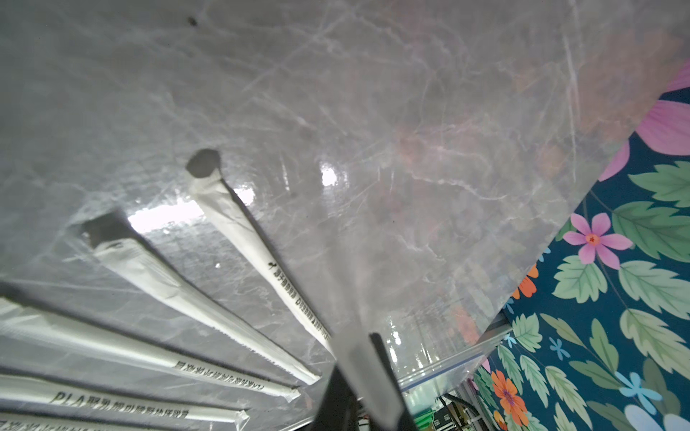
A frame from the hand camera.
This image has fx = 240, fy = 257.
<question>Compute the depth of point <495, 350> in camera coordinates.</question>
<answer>48.2 cm</answer>
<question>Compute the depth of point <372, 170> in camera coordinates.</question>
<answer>10.7 cm</answer>
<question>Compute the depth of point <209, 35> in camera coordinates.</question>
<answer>6.2 cm</answer>
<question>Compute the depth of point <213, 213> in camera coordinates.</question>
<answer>9.2 cm</answer>
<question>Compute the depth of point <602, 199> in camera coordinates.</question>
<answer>25.2 cm</answer>
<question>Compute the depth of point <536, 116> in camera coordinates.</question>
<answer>12.1 cm</answer>
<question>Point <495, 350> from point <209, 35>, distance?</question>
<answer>60.6 cm</answer>
